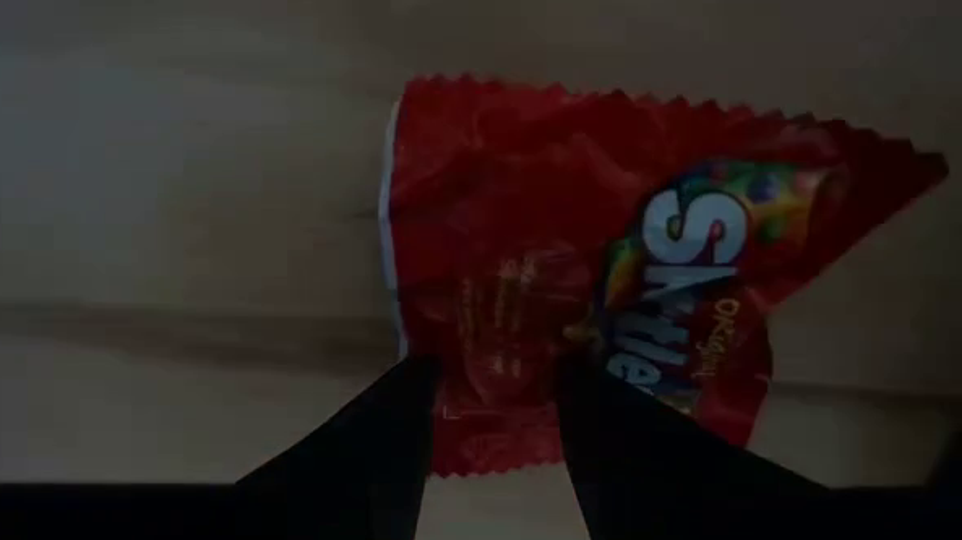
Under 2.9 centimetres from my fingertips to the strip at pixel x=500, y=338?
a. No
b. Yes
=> b. Yes
